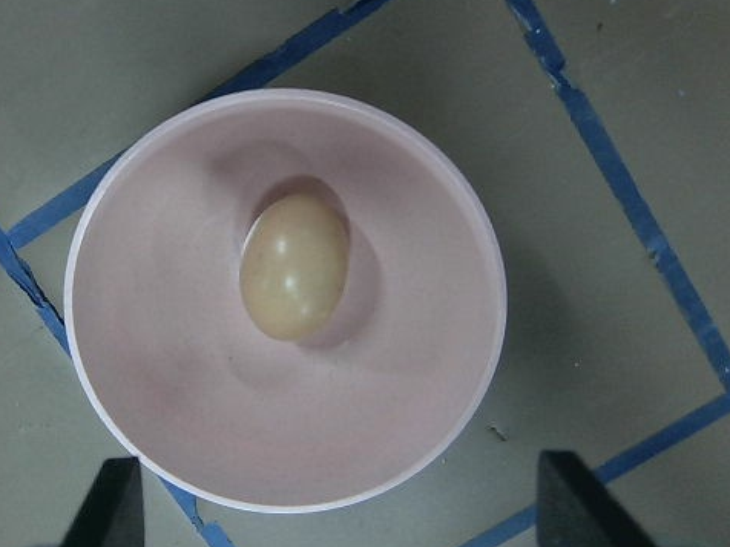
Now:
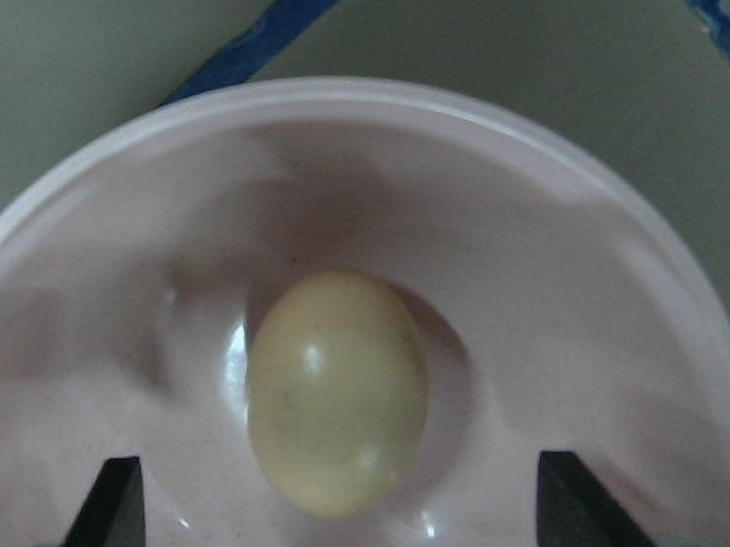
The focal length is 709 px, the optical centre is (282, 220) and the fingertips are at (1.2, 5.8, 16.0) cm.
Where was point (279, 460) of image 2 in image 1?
[255, 301]
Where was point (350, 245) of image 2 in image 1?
[316, 186]
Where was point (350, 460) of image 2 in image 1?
[295, 307]
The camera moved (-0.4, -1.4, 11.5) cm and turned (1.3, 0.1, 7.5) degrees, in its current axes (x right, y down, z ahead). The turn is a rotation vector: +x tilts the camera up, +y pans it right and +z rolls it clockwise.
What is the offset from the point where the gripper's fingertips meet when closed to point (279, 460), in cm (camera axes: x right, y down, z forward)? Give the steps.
In image 1: (255, 301)
Lens distortion: small
Corrected for the turn = (255, 301) rotated by (-1.3, -0.1, -7.5) degrees = (266, 320)
Disparity in y = 320 - 460 = -140 px
Pixels from centre = 320 - 220 = 100 px
Depth = (focal length * move down - pixels from centre * move ahead) / disparity = (709 * (-1.4) - 100 * 11.5) / (-140) = (-992.6 - 1150) / (-140) = -2142.6 / (-140) = 15.3 cm
Right of the camera = (x - centre x) * depth / focal length = (279 - 282) * 15.3 / 709 = -0.1 cm
Down from the camera = (y - centre y) * depth / focal length = (460 - 220) * 15.3 / 709 = 5.2 cm
From the fingertips = (right, down, depth) - fingertips = (-0.1, 5.2, 15.3) - (1.2, 5.8, 16.0) = (-1.3, -0.6, -0.7) cm
Is that point where the fingertips would close? yes
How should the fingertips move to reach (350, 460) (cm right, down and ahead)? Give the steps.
In image 1: (295, 307)
Lens distortion: small
Corrected for the turn = (295, 307) rotated by (-1.3, -0.1, -7.5) degrees = (306, 321)
Disparity in y = 321 - 460 = -139 px
Pixels from centre = 321 - 220 = 101 px
Depth = (focal length * move down - pixels from centre * move ahead) / disparity = (709 * (-1.4) - 101 * 11.5) / (-139) = (-992.6 - 1161.5) / (-139) = -2154.1 / (-139) = 15.5 cm
Right of the camera = (x - centre x) * depth / focal length = (350 - 282) * 15.5 / 709 = 1.5 cm
Down from the camera = (y - centre y) * depth / focal length = (460 - 220) * 15.5 / 709 = 5.2 cm
From the fingertips = (right, down, depth) - fingertips = (1.5, 5.2, 15.5) - (1.2, 5.8, 16.0) = (0.3, -0.6, -0.5) cm
Is that point where the fingertips would close? yes
